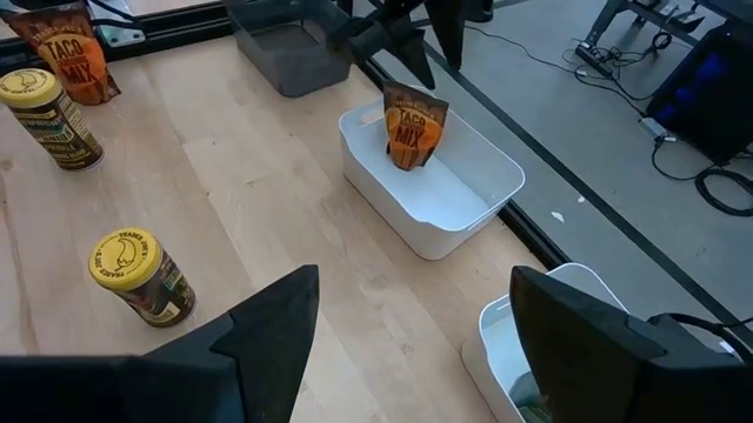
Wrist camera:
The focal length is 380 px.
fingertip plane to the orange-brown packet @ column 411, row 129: 0.37 m.
